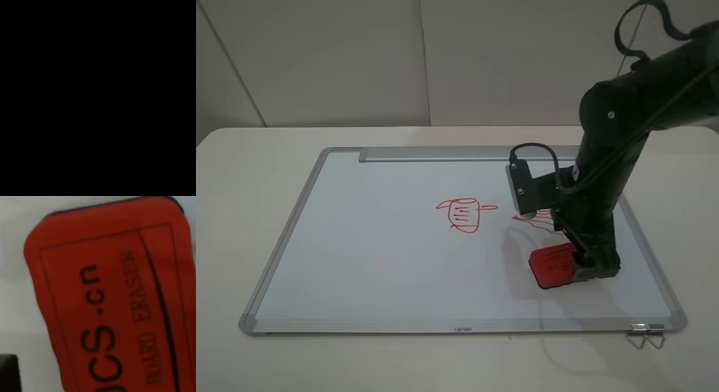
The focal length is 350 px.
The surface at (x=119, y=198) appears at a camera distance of 12.9 cm.
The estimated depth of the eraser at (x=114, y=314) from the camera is 12.3 cm.
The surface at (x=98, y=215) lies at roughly 11.3 cm from the camera.
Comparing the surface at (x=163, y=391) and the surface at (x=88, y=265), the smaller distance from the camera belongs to the surface at (x=88, y=265).
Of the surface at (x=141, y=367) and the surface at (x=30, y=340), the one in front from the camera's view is the surface at (x=141, y=367).
